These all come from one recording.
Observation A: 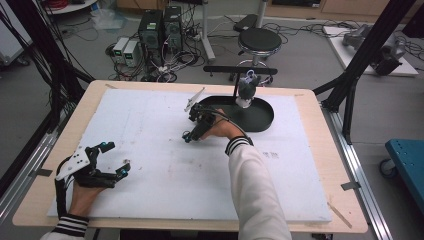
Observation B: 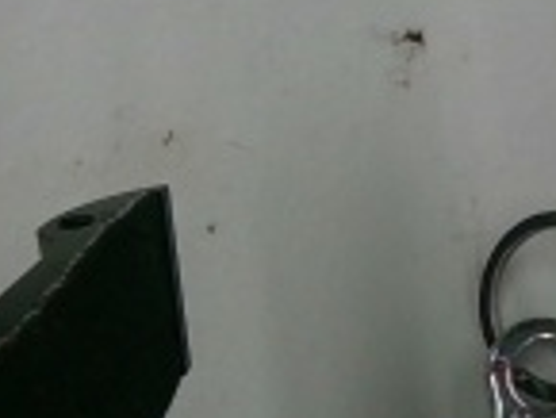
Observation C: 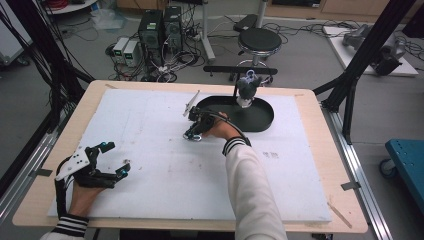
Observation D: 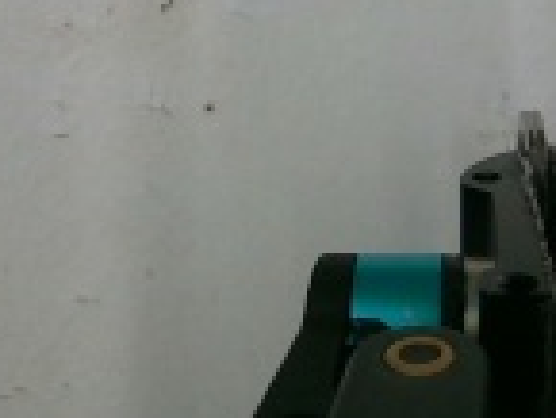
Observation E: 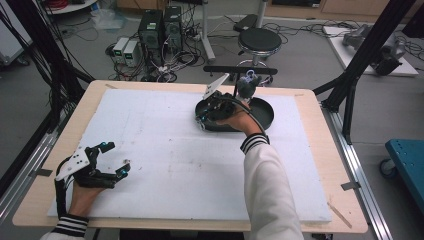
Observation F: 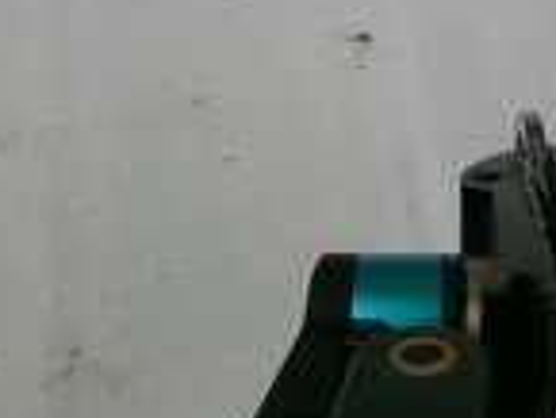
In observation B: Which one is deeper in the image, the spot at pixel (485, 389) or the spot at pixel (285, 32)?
The spot at pixel (285, 32).
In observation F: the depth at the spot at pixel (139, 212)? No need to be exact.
234 millimetres.
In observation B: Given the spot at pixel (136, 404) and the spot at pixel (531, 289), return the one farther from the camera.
The spot at pixel (531, 289).
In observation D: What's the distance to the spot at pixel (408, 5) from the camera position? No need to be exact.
136 millimetres.
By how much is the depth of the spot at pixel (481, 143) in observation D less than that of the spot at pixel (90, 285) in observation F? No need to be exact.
101 millimetres.
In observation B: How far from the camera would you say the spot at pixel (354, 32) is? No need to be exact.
165 millimetres.
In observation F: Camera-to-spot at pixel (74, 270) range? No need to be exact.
230 millimetres.
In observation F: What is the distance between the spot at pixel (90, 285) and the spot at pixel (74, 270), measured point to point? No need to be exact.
6 millimetres.
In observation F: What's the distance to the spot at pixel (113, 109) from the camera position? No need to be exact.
247 millimetres.
